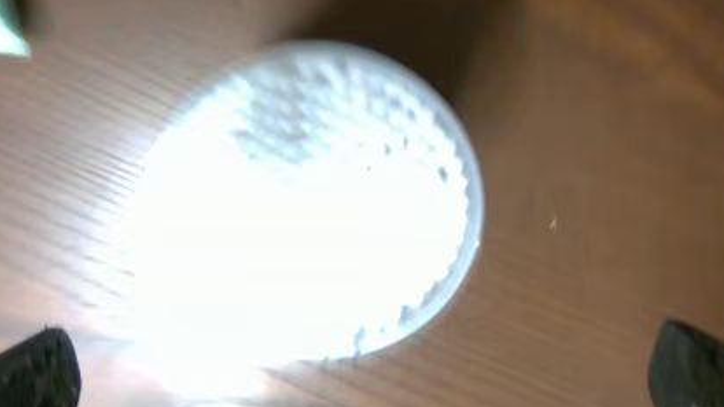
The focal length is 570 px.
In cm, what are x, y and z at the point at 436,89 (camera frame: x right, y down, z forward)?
(2.8, -4.3, 21.5)

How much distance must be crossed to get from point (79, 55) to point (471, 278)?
0.18 meters

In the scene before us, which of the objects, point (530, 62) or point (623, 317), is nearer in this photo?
point (530, 62)

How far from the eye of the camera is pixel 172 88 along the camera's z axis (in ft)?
0.70

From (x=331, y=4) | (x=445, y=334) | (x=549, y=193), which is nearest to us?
(x=331, y=4)

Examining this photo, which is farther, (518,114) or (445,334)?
(445,334)

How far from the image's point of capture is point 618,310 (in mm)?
246

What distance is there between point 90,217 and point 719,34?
255 millimetres

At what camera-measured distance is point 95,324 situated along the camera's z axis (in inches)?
9.65

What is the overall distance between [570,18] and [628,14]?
0.84 inches

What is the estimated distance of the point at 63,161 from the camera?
0.728 feet

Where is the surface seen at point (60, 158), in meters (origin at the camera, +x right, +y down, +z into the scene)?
(-0.119, -0.018, 0.221)

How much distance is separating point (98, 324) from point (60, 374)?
16.7cm

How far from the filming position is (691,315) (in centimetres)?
24.7

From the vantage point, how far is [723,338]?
0.25 m

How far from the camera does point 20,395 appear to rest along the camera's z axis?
0.08 metres

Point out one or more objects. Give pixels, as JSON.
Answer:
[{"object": "dimpled round white cap", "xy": [306, 206]}]

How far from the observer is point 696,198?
0.23m
